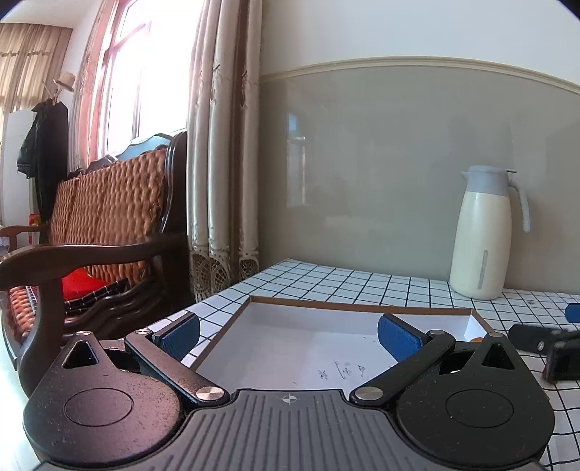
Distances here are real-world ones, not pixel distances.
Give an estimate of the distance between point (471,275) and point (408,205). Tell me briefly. Roughly 0.227 metres in a straight line.
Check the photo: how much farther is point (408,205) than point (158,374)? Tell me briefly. Something like 0.528 metres.
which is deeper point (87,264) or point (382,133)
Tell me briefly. It's point (382,133).
